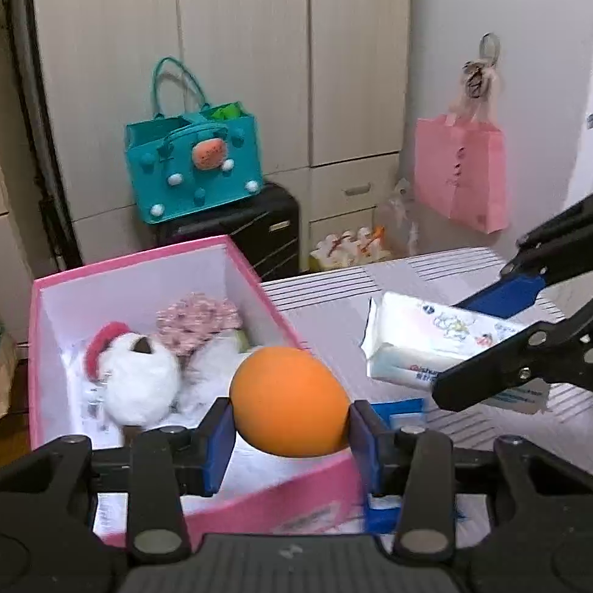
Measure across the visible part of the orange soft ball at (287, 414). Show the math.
Real size: about 3.8 cm
Endpoints: (283, 457), (295, 348)
Size in pixels = sqrt((295 - 283)^2 + (457 - 348)^2) = 110 px
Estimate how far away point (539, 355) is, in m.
0.139
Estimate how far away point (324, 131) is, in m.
1.224
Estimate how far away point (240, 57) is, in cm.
100.0
